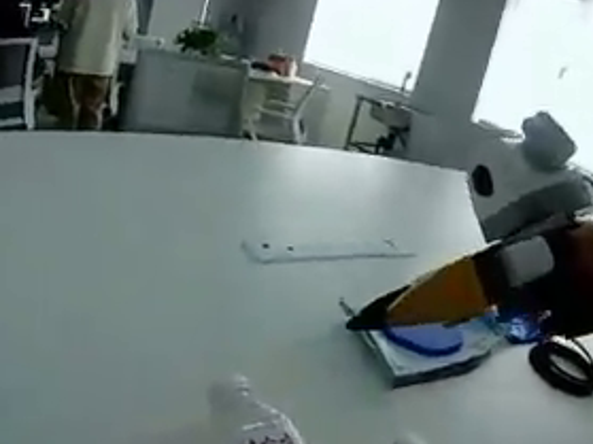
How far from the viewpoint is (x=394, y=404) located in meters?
0.369

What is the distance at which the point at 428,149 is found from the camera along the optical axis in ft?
10.747

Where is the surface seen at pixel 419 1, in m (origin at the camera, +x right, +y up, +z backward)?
(1.021, 1.896, -3.369)

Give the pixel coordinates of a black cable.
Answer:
(572, 362)

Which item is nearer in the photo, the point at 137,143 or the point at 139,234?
the point at 139,234

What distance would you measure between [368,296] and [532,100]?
2645mm

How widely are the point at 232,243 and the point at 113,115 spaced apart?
8.539ft

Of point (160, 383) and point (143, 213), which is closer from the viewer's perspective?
point (160, 383)

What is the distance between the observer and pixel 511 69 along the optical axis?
2692mm

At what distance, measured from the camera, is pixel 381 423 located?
34.3cm

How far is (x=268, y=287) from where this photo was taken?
1.661 ft

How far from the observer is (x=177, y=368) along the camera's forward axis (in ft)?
1.146

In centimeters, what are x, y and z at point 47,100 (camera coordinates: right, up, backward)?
(-162.2, 84.4, -255.9)

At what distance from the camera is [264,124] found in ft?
9.991

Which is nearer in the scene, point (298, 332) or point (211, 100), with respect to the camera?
point (298, 332)

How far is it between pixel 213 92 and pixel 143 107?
27.3cm

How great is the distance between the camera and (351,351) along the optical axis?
1.410 feet

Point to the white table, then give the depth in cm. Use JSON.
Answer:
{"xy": [94, 326], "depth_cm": 36.9}

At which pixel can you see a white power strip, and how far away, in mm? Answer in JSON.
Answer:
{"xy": [328, 247], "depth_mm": 648}

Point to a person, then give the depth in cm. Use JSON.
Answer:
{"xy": [98, 39], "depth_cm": 233.9}

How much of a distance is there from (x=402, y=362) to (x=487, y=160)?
0.229m
